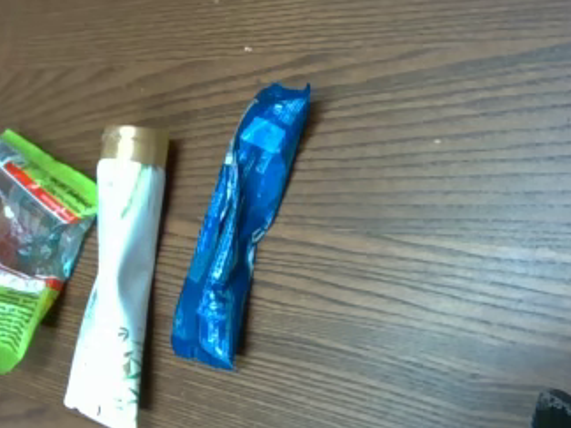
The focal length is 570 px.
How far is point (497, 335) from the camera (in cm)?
31.4
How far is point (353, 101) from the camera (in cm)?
37.6
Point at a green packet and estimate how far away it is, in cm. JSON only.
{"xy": [25, 210], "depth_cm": 45.4}
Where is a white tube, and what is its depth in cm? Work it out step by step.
Location: (103, 390)
Opposite edges: (99, 422), (133, 128)
Size in pixels = √((133 − 99)² + (422 − 128)²) = 296 px
Real size ≈ 20.9 cm
Depth = focal length × real size ÷ size in pixels = 570 × 20.9 ÷ 296 = 40.2 cm
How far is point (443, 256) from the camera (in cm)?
33.4
